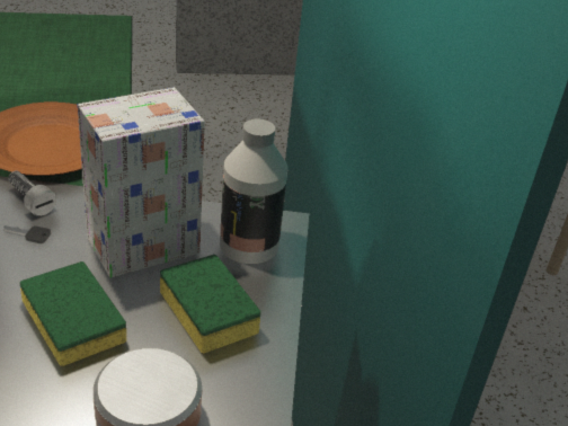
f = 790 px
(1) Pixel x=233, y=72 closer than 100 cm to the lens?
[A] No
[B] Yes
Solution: [A]
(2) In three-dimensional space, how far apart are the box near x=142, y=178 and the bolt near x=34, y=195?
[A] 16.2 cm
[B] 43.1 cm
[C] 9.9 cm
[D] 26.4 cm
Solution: [A]
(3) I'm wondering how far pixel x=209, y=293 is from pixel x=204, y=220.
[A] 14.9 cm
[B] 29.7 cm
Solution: [A]
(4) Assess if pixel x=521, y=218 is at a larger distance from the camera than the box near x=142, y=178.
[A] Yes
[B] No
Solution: [B]
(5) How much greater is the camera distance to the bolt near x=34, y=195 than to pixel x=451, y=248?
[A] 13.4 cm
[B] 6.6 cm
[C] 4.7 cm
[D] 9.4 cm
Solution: [A]
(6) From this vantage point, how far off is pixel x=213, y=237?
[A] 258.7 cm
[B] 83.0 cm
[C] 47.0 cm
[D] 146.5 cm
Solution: [B]
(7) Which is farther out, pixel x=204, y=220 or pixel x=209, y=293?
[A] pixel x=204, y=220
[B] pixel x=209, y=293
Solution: [A]
